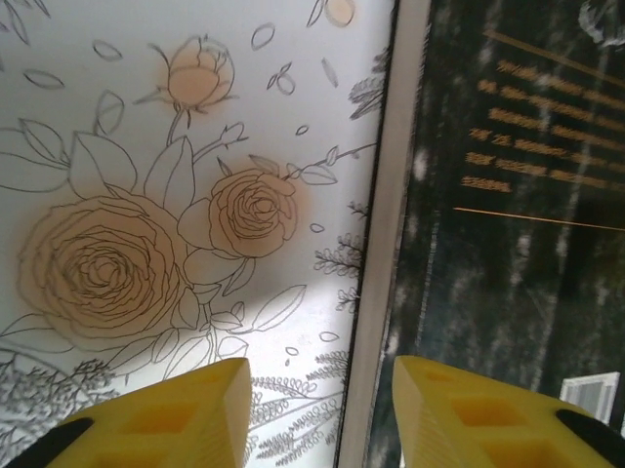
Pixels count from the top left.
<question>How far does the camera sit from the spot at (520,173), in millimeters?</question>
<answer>approx. 126 millimeters</answer>
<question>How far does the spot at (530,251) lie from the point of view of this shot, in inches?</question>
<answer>approx. 5.3 inches</answer>
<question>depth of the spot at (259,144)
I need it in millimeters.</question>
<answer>approx. 109 millimeters</answer>
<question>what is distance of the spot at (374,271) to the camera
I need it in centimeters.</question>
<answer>approx. 12.2 centimeters</answer>
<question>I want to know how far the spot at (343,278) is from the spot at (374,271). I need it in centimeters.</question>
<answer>approx. 1.1 centimeters</answer>
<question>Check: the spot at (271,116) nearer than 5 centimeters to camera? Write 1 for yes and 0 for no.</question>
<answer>0</answer>
